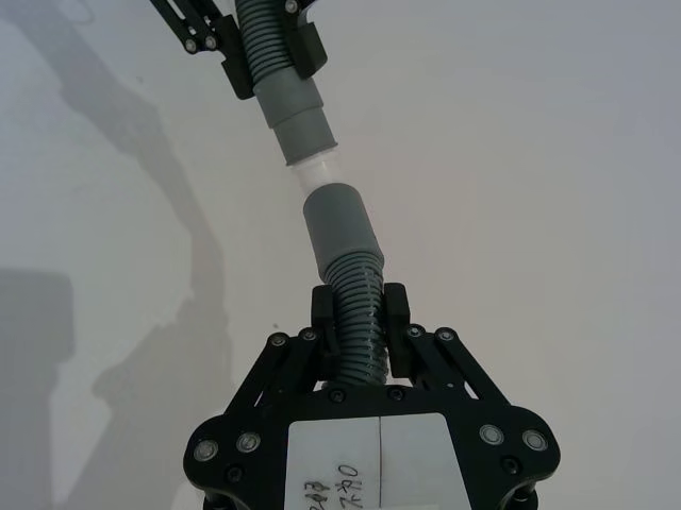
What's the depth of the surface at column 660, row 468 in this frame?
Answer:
34.7 centimetres
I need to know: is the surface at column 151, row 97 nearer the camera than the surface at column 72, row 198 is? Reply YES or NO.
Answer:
NO
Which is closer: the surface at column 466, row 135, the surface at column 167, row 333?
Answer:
The surface at column 167, row 333
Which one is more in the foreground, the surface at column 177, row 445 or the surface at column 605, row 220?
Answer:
The surface at column 177, row 445
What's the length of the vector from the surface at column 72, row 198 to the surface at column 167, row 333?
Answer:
9.8 centimetres
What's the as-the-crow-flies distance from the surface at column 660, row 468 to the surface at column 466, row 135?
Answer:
33.4 centimetres
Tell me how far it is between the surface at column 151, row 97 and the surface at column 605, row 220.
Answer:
40.5 centimetres
